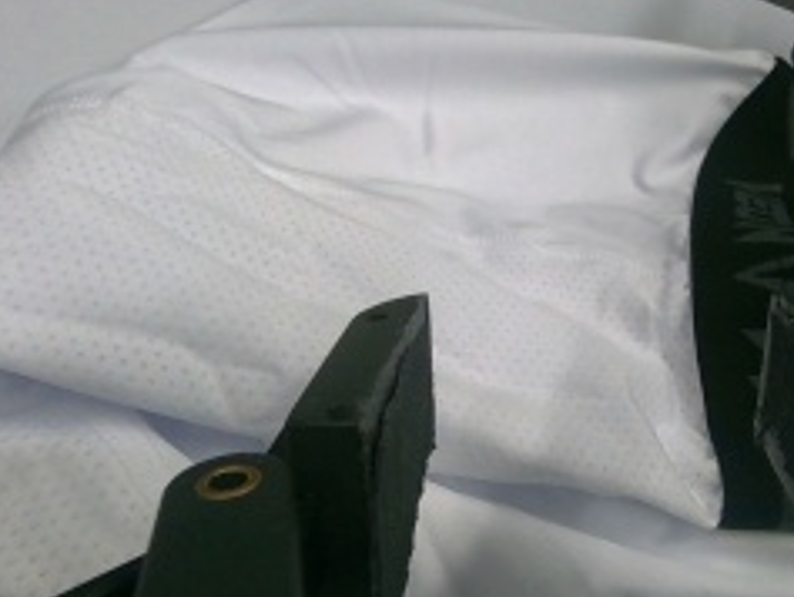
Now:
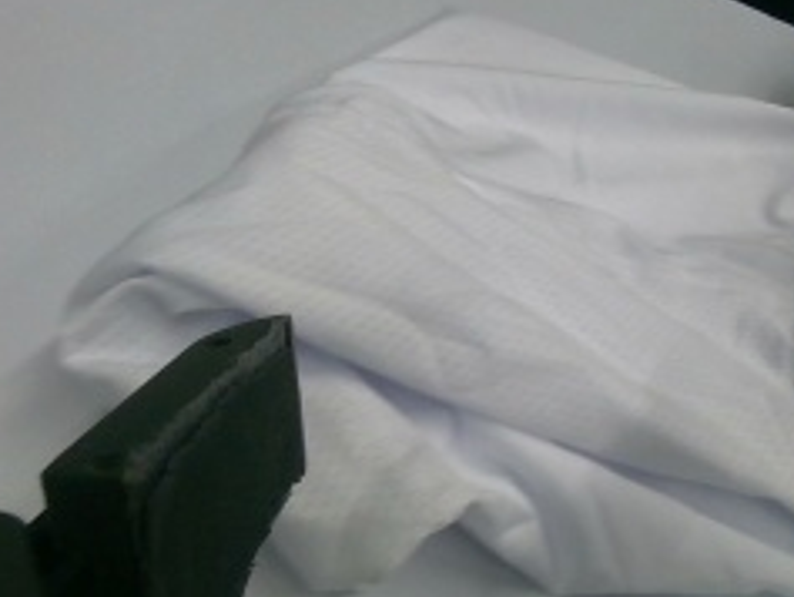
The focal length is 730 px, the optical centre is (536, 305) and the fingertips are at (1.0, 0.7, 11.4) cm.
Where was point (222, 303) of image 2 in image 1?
out of view
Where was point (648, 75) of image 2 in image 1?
[516, 24]
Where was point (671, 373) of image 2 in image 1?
[517, 365]
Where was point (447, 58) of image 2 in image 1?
[270, 20]
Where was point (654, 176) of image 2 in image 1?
[515, 138]
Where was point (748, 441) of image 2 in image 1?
[604, 433]
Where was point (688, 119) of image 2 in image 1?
[561, 66]
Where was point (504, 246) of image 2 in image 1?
[316, 244]
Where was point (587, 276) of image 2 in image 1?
[420, 266]
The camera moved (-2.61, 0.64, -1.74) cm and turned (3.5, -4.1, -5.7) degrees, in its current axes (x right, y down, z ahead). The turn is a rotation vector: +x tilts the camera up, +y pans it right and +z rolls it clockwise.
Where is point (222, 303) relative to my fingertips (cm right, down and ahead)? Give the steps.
In image 1: out of view, so can't triangulate
Estimated depth ≈ 13.6 cm
Right of the camera = (x − centre x) × depth / focal length = (222 − 536) × 13.6 / 730 = -5.8 cm
Down from the camera = (y − centre y) × depth / focal length = (303 − 305) × 13.6 / 730 = 0.0 cm
From the fingertips = (right, down, depth) − fingertips = (-5.8, 0.0, 13.6) − (1.0, 0.7, 11.4) = (-6.8, -0.7, 2.2) cm
Between the fingers? no
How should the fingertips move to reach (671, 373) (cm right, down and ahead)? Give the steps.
In image 1: (517, 365)
Lens distortion: small
With the camera's turn undone = (517, 365) rotated by (-3.5, 4.1, 5.7) degrees = (561, 411)
Disparity in x = 561 − 671 = -110 px
Pixels from centre = 561 − 536 = 25 px
Depth = (focal length × move right − pixels from centre × move ahead) / disparity = (730 × (-2.61) − 25 × (-1.74)) / (-110) = (-1905.3 − (-43.5)) / (-110) = -1861.8 / (-110) = 16.9 cm
Right of the camera = (x − centre x) × depth / focal length = (671 − 536) × 16.9 / 730 = 3.1 cm
Down from the camera = (y − centre y) × depth / focal length = (373 − 305) × 16.9 / 730 = 1.6 cm
From the fingertips = (right, down, depth) − fingertips = (3.1, 1.6, 16.9) − (1.0, 0.7, 11.4) = (2.1, 0.9, 5.5) cm
Between the fingers? no
